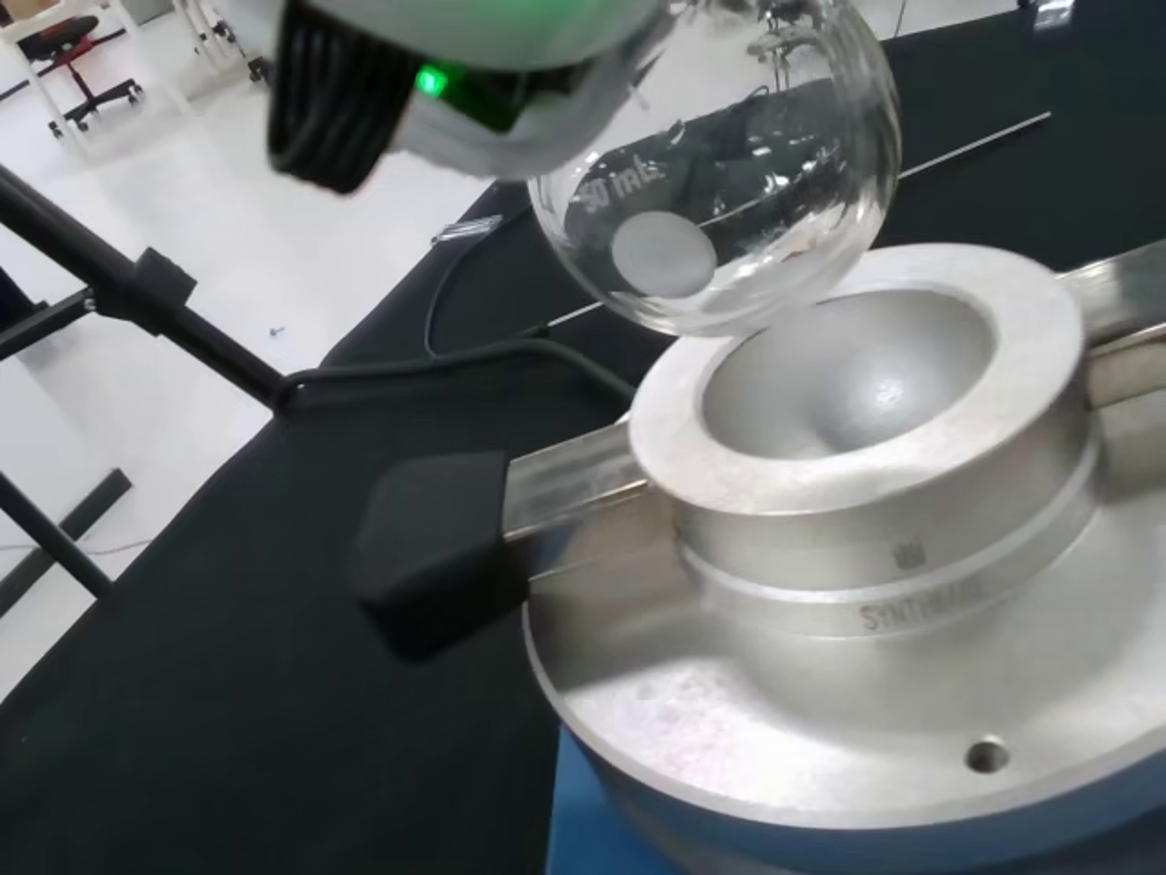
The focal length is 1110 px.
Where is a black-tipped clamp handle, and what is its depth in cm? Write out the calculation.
Pixel: (439, 549)
Opposite edges: (350, 578), (503, 536)
Span in pixels = √((503 - 350)² + (578 - 536)²) = 159 px
True span ≈ 2.8 cm
Depth = focal length · true span / span in pixels = 1110 · 2.8 / 159 = 19.5 cm
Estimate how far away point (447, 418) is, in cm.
49.4
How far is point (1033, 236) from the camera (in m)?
0.431
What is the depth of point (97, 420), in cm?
271.0
